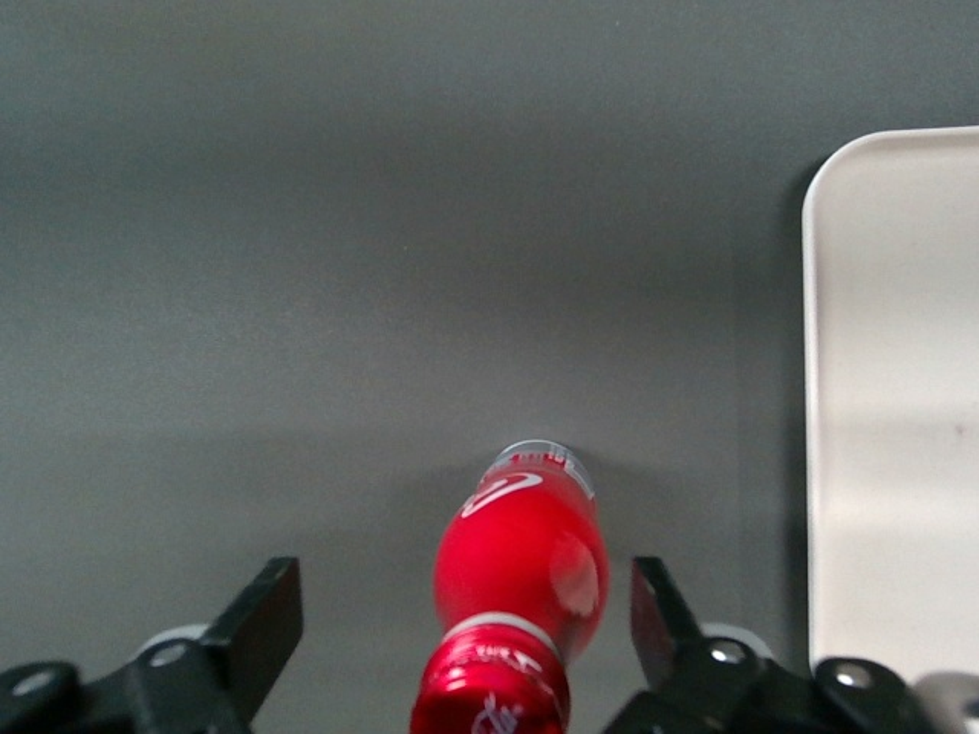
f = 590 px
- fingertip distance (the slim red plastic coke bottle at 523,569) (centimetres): 2
